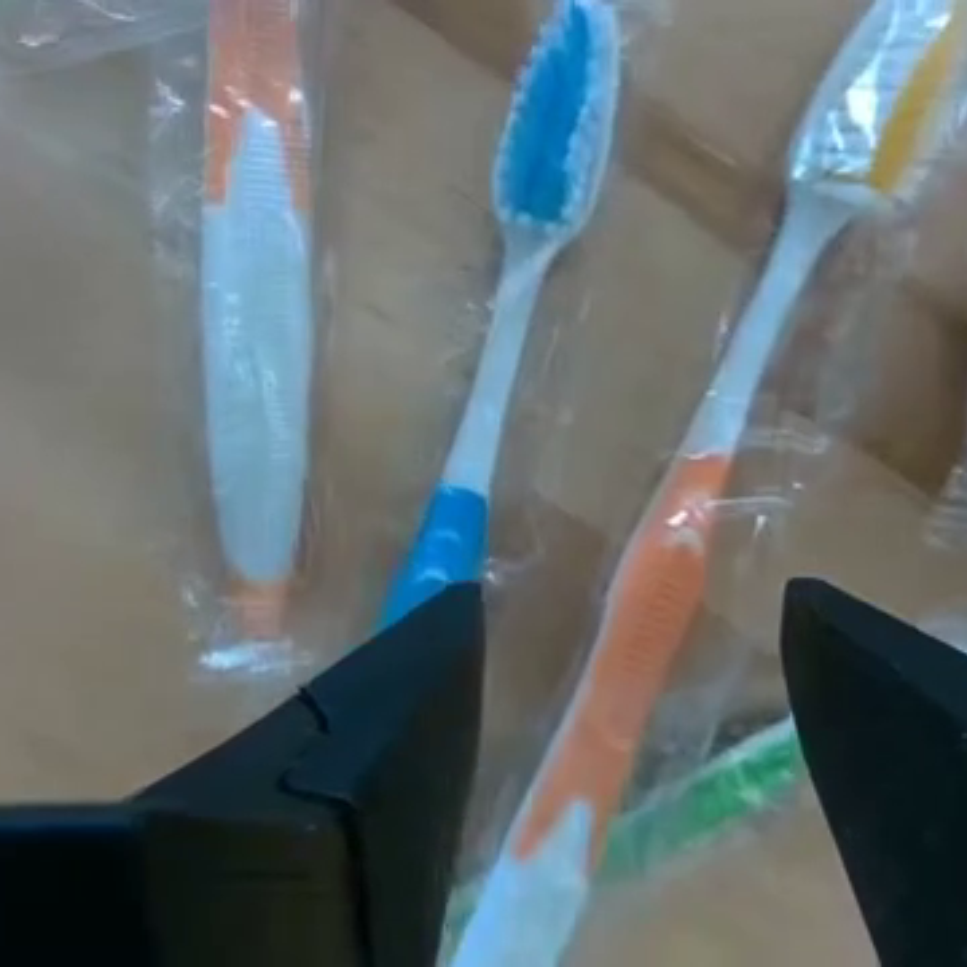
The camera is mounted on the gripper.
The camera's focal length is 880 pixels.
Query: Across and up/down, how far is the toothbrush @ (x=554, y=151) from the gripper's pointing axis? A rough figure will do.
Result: 1 cm to the left, 6 cm up.
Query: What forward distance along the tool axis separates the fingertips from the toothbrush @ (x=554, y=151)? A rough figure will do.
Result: Roughly 2 cm.
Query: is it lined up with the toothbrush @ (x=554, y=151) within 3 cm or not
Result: no
